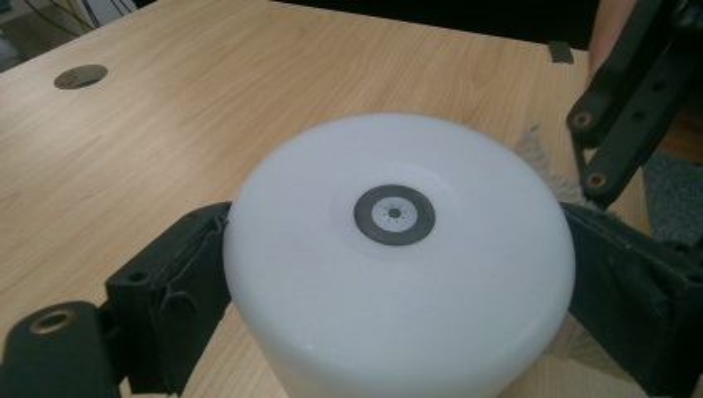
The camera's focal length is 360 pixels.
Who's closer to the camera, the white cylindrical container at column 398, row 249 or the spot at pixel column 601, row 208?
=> the white cylindrical container at column 398, row 249
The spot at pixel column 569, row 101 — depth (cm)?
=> 32.5 cm
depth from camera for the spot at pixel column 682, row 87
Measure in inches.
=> 4.3 in
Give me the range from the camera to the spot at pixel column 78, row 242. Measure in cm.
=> 23.0 cm
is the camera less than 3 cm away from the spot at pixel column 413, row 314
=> nope
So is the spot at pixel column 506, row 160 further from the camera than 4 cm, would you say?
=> yep
